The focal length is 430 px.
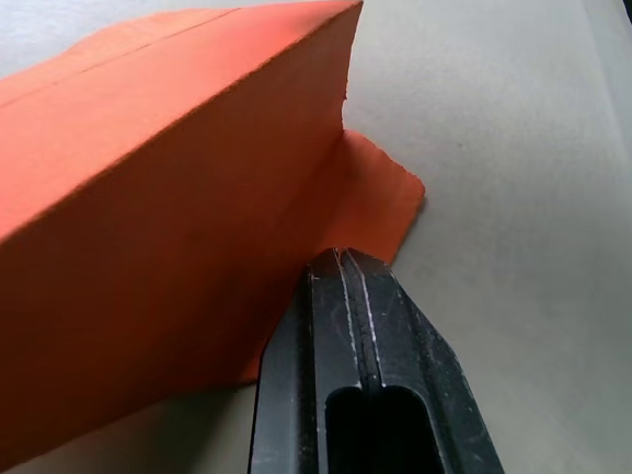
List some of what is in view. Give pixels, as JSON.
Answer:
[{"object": "wall", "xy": [154, 192]}]

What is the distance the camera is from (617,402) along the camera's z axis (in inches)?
3.81

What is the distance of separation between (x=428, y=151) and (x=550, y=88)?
91 mm

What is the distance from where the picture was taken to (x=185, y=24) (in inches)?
4.86

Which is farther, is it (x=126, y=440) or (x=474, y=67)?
(x=474, y=67)

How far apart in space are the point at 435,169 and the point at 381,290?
0.233 feet

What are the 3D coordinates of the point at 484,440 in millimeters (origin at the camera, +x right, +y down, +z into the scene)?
(22, 27, 56)

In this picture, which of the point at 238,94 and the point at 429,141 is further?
the point at 429,141

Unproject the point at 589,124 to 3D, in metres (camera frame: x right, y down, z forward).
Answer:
(0.111, -0.046, 0.176)

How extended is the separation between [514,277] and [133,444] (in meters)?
0.095

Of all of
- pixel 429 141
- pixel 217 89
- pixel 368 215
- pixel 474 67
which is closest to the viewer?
pixel 217 89

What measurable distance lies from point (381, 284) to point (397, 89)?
10.0 cm

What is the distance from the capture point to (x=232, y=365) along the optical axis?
3.06 inches

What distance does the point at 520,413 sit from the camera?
88 mm

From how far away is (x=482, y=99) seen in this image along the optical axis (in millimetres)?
163

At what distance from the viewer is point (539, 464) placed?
0.270 ft

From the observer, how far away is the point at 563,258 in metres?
0.121

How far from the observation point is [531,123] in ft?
0.533
